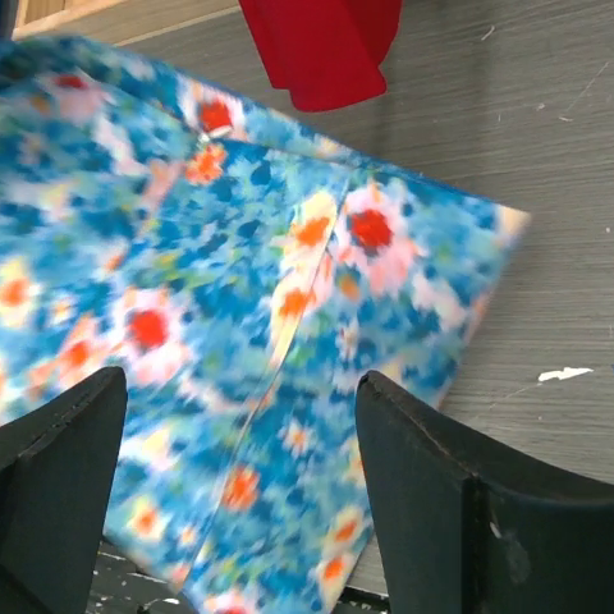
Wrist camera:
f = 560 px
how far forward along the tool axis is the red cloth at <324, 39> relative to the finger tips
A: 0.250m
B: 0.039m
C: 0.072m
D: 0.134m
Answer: D
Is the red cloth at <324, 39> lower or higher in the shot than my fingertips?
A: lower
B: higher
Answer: B
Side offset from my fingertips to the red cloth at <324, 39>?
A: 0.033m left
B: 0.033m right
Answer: B
